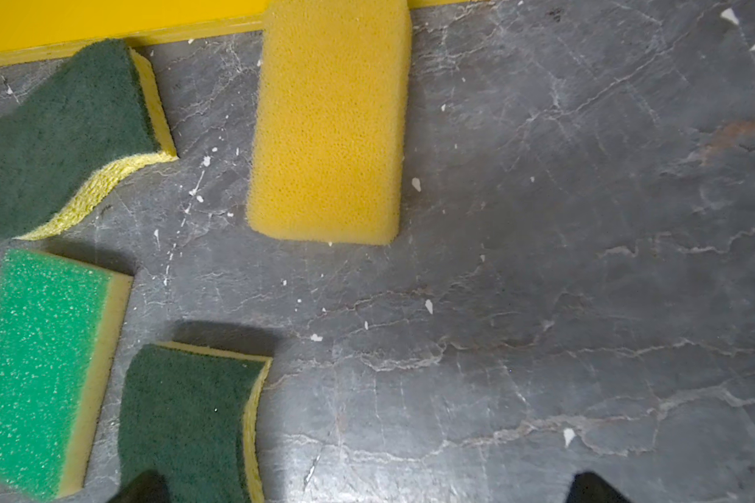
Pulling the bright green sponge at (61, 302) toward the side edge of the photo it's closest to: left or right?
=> left
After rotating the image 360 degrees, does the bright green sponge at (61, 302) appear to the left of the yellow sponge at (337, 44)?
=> yes
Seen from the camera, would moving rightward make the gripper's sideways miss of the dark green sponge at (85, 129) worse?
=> yes
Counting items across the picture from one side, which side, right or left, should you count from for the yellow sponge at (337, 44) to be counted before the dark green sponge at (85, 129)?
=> right
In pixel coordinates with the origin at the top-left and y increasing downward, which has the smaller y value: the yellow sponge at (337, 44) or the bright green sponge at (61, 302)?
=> the yellow sponge
